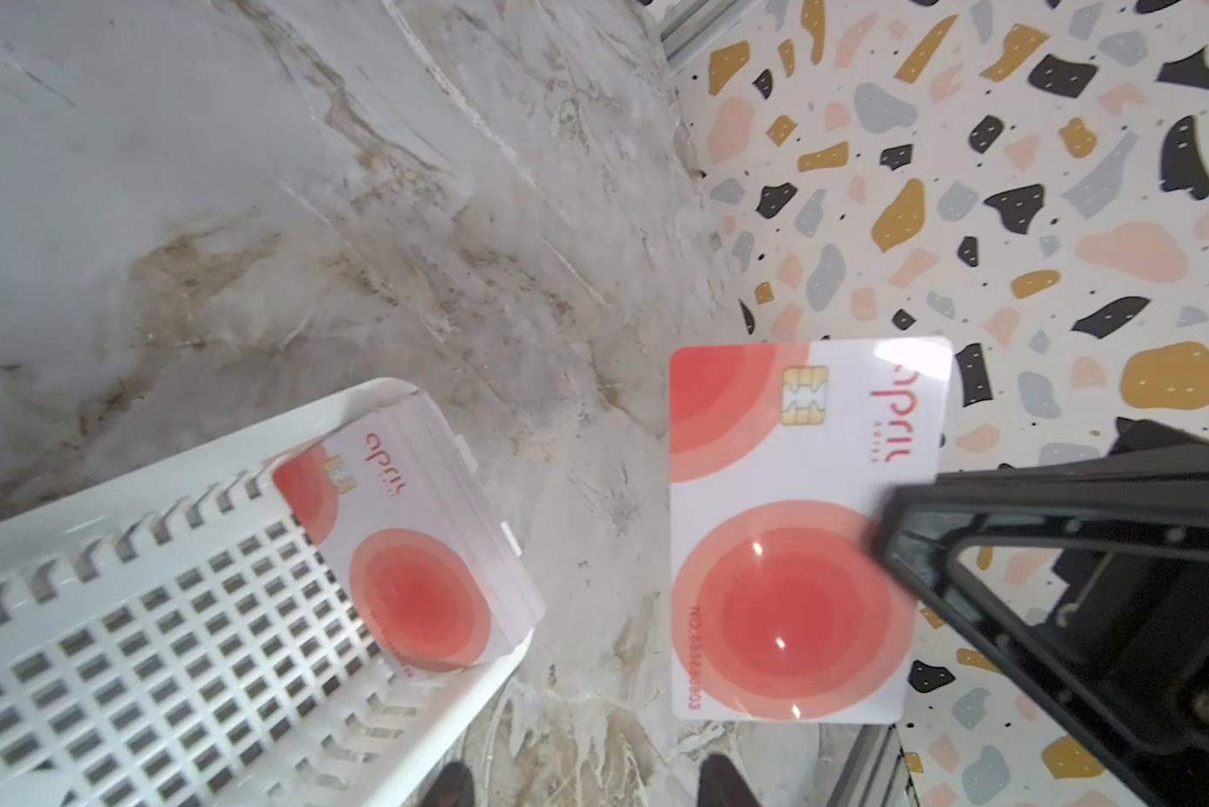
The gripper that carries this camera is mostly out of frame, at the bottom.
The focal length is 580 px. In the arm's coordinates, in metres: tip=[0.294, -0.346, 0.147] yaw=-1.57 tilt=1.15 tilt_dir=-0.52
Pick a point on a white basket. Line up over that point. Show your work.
White basket: at (37, 684)
Going straight down, the gripper lands at: (250, 790)
Error right in the image: about -0.056 m
Error up in the image: about 0.023 m
Image right, in the arm's axes = (cos(yaw), sin(yaw)) = (cos(-1.57), sin(-1.57)) = (0.001, -1.000)
Image up, in the arm's axes = (-sin(yaw), cos(yaw)) = (1.000, 0.001)
Move = error right * image right + error up * image up = -0.056 * (0.001, -1.000) + 0.023 * (1.000, 0.001) = (0.023, 0.056) m
Goal = tip + move = (0.294, -0.346) + (0.023, 0.056) = (0.317, -0.290) m
Distance to move = sqrt(0.023^2 + 0.056^2) = 0.061 m
Already lined up (within 0.02 m)? 0.061 >= 0.02, so no
